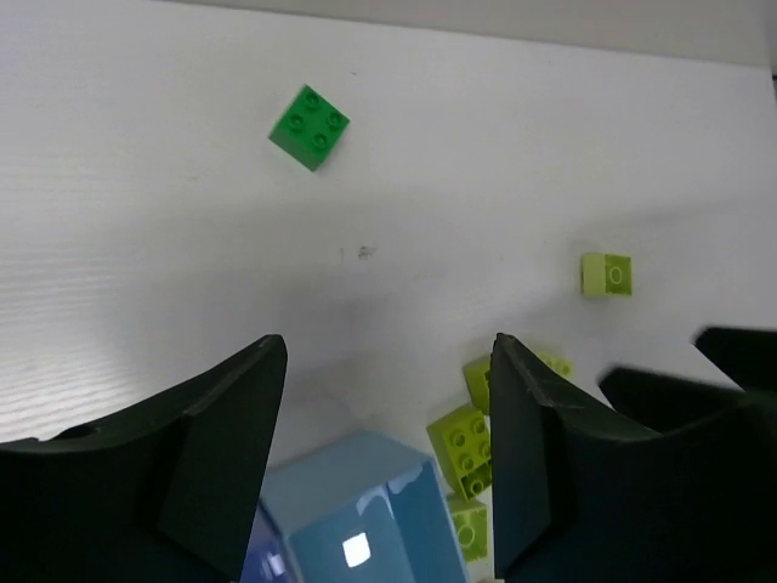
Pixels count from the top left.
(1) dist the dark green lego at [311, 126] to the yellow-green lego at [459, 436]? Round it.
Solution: 8 in.
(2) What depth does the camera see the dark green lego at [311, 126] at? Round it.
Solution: 10 in.
